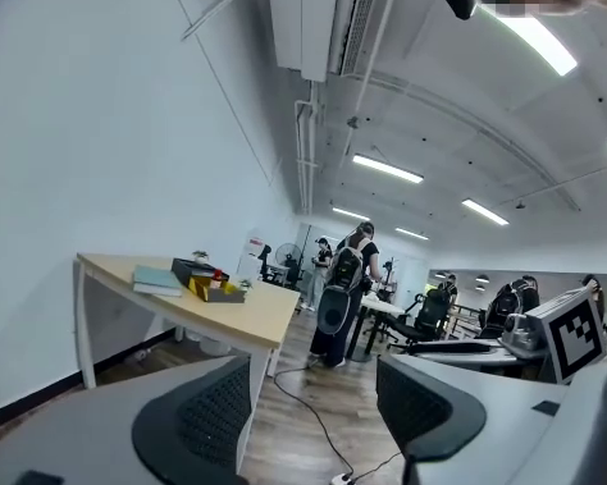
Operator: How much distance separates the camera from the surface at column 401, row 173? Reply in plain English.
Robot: About 2.97 metres.
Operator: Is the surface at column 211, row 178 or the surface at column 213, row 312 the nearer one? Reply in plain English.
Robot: The closer one is the surface at column 213, row 312.
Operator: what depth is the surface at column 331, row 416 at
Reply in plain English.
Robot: Roughly 1.07 metres from the viewpoint.
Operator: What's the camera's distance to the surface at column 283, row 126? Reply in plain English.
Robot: About 3.25 metres from the camera.
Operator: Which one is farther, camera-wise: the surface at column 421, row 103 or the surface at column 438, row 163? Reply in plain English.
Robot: The surface at column 438, row 163 sits farther back.
